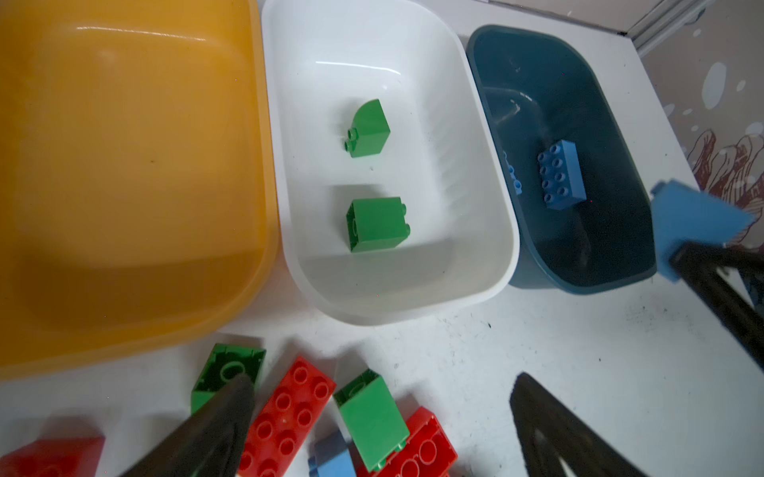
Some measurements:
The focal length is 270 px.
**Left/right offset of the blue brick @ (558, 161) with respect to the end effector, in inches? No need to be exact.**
8 inches right, more or less.

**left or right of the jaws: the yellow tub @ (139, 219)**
left

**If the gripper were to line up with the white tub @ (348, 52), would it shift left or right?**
That's left.

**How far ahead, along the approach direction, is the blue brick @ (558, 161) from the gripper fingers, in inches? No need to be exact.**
The blue brick @ (558, 161): 9 inches.

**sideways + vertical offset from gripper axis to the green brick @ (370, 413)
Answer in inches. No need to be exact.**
You'd go 0 inches left and 3 inches down.

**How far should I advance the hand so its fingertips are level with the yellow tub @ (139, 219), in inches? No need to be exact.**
Something like 4 inches.

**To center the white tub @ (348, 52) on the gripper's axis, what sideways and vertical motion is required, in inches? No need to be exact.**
The gripper should go 1 inch left and 5 inches up.

